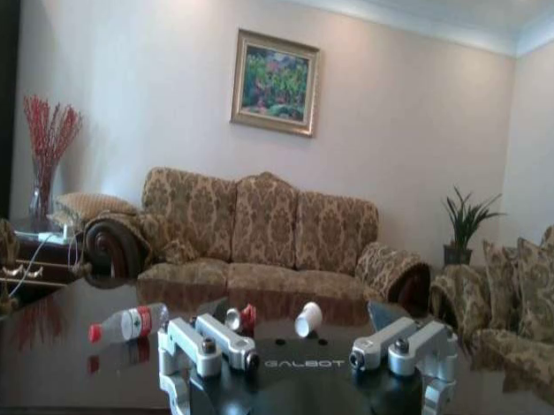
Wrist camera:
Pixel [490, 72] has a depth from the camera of 3.2 m.
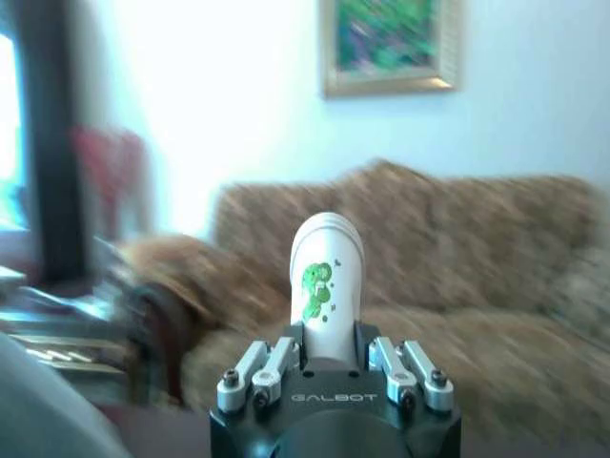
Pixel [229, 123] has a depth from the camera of 2.2 m.
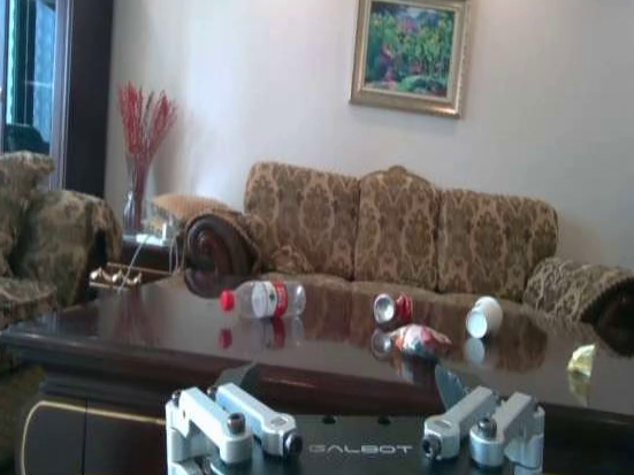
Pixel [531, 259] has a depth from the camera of 2.4 m.
